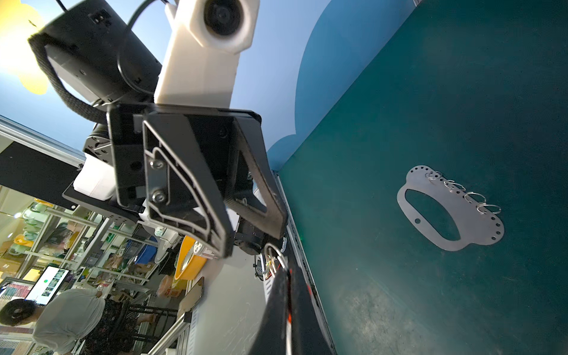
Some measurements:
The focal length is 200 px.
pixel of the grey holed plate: column 481, row 227
